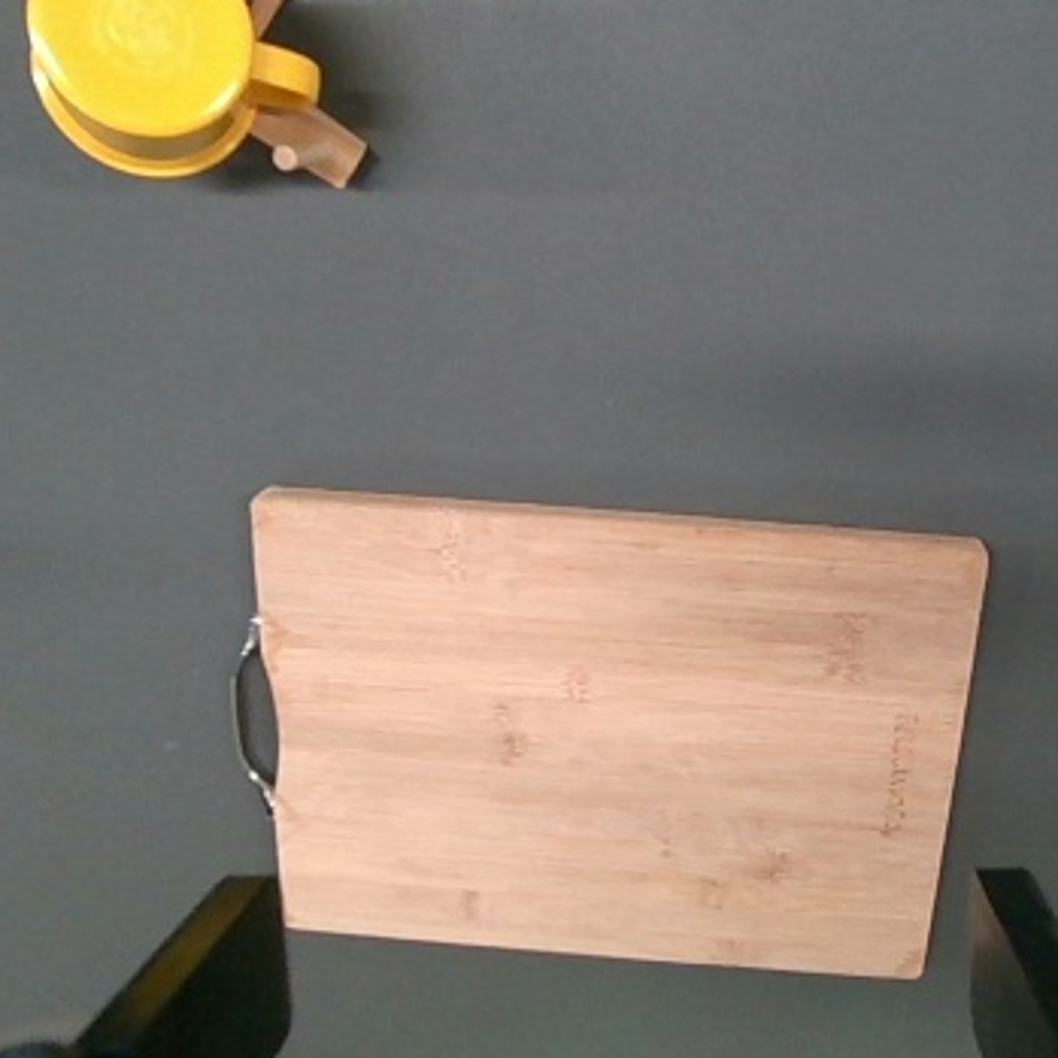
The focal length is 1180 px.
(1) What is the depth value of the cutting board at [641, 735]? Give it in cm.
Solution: Around 55.6 cm
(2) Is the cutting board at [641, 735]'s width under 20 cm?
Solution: No
